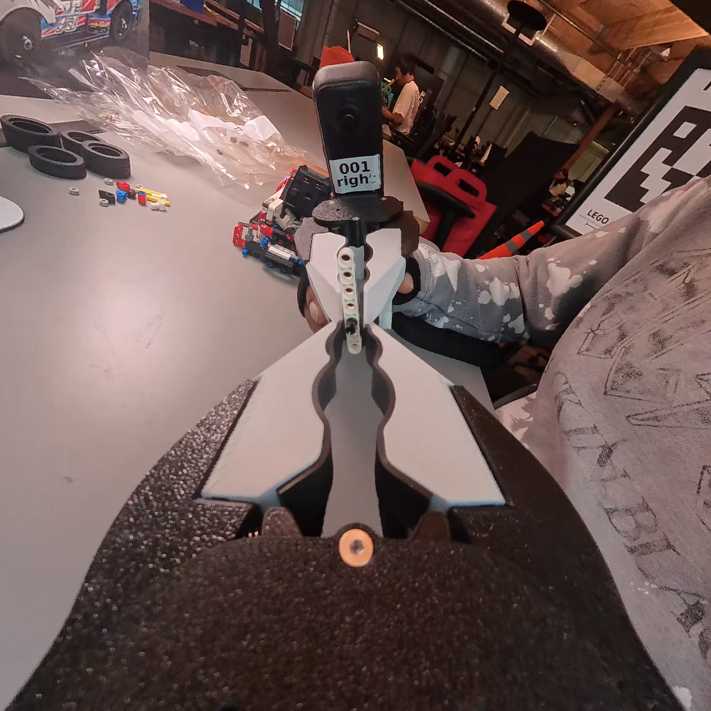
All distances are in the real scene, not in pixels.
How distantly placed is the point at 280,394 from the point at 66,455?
151 mm

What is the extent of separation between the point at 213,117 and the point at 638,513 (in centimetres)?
71.2

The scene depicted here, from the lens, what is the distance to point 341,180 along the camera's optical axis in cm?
24.6

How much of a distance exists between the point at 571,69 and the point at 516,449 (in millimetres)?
7284

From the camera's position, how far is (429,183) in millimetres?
1113

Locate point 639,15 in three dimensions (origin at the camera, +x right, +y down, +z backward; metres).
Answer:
(3.835, -4.590, -4.025)

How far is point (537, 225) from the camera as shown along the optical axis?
214.2cm

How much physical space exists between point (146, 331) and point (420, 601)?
25.5cm

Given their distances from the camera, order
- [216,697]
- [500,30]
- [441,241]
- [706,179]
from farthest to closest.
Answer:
[500,30] → [441,241] → [706,179] → [216,697]

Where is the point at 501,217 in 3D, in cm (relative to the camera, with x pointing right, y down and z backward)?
(54.8, -51.7, -111.5)

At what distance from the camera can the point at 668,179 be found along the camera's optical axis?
510mm

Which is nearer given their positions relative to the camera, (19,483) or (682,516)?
(19,483)

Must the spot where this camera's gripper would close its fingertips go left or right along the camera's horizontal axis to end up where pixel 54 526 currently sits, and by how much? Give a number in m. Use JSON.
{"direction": "left", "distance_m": 0.139}

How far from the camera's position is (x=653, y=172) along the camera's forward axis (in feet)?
1.725

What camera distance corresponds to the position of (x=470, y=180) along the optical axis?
108.5 centimetres

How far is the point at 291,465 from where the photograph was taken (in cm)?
7.0

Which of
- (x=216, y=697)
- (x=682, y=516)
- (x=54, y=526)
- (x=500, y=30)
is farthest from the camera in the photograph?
(x=500, y=30)

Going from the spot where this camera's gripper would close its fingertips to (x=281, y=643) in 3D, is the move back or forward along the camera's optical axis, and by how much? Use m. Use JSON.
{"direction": "back", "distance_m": 0.111}

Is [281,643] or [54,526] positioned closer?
[281,643]

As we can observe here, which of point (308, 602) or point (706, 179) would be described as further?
point (706, 179)

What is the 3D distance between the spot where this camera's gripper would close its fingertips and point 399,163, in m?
1.273

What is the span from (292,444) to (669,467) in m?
0.254

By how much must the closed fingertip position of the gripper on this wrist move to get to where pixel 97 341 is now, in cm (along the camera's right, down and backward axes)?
(-17.8, 0.5, -5.4)

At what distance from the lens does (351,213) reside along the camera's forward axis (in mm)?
234

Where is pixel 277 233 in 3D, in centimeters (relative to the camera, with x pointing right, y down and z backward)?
(-9.2, -14.4, -35.2)

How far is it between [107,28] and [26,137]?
0.285 metres

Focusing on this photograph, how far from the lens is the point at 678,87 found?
0.496m
